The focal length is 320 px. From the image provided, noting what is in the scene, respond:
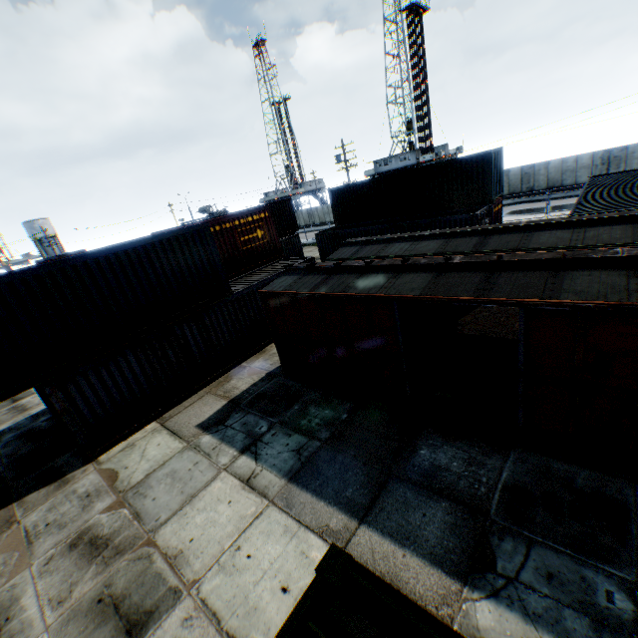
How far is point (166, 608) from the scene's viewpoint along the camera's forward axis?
5762mm

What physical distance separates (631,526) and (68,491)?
13.0m

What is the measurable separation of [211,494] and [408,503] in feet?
15.4

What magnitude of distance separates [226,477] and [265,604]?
3.28 meters

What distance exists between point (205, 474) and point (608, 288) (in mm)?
9743

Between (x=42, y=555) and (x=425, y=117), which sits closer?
(x=42, y=555)

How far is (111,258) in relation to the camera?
10.0 m

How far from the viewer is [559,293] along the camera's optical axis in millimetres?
5715

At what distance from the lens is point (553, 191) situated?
114 ft

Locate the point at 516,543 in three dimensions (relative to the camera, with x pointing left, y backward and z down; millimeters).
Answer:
(-3378, -5445, 3837)

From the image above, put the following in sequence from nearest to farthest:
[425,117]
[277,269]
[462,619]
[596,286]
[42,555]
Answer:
[462,619] < [596,286] < [42,555] < [277,269] < [425,117]

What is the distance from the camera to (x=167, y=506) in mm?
7840

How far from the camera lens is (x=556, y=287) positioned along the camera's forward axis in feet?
19.3

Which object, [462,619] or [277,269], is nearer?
[462,619]

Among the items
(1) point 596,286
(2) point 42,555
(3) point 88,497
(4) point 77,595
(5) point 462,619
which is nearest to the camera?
(5) point 462,619

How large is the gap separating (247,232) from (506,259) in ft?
42.7

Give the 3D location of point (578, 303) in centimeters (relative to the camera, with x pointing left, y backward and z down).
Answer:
(-438, -538, -26)

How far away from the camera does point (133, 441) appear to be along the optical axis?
35.0 ft

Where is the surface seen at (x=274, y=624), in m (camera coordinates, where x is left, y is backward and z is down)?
(0.72, -5.18, 4.96)

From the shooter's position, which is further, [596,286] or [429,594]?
[596,286]

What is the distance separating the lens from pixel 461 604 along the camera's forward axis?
4.88 m

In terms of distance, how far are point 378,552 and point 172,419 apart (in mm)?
8370

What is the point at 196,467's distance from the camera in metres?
8.87
